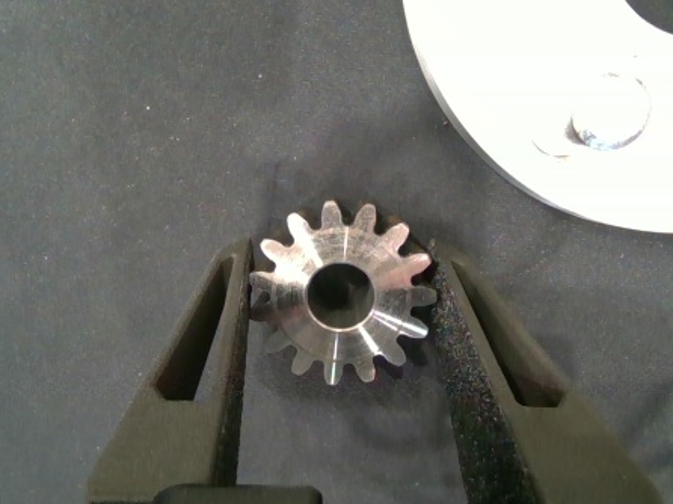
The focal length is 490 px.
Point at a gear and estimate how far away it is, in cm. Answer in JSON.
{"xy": [338, 295], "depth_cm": 11.9}
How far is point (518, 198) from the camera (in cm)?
12.7
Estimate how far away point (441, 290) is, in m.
0.112
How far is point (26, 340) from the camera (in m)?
0.142
